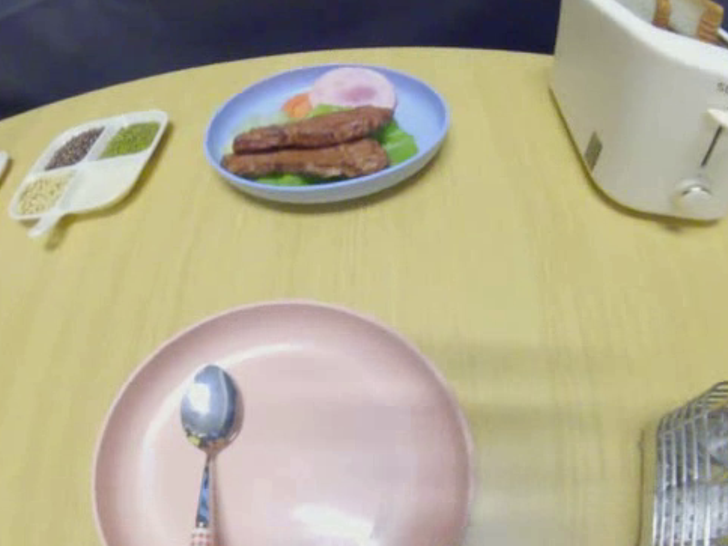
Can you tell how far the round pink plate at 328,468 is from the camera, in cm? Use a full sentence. The depth of the round pink plate at 328,468 is 23.2 centimetres.
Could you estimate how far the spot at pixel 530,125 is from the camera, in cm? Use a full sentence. The spot at pixel 530,125 appears at a camera distance of 41.6 centimetres.
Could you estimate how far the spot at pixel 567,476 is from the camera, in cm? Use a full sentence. The depth at the spot at pixel 567,476 is 22.6 centimetres.
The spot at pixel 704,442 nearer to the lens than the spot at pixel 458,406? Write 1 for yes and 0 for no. 1
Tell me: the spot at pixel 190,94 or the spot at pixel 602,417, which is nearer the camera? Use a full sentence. In the depth comparison of the spot at pixel 190,94 and the spot at pixel 602,417, the closer one is the spot at pixel 602,417.
